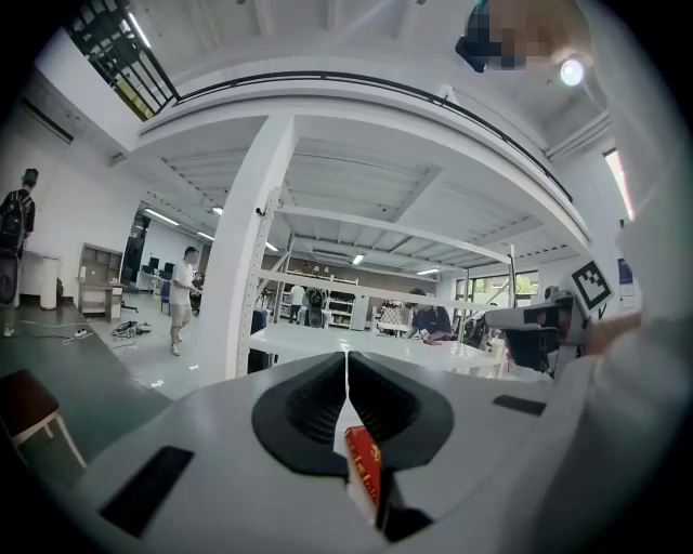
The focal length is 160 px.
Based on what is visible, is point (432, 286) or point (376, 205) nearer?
point (376, 205)

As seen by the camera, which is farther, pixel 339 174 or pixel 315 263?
pixel 315 263

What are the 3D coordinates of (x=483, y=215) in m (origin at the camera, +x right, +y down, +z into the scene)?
(2.257, -0.946, 2.105)

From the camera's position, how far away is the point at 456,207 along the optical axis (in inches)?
83.36

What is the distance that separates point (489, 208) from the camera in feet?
6.16

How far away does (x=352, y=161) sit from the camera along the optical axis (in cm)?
169.1

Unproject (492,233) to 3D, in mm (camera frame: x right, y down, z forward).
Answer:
(2900, -802, 2523)

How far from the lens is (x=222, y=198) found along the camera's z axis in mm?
2774

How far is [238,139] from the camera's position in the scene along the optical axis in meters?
1.36

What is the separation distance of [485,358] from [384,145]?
1.95 m

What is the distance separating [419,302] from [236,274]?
1061 mm

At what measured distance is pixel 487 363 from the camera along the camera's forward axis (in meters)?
0.93

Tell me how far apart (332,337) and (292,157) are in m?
2.07

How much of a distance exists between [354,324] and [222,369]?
186.85 inches

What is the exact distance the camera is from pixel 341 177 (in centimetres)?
201.5

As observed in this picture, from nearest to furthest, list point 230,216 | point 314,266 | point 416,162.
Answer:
point 230,216 < point 416,162 < point 314,266

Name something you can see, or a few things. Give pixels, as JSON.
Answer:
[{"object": "red book", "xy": [365, 473]}]

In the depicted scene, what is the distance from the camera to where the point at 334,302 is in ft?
17.16
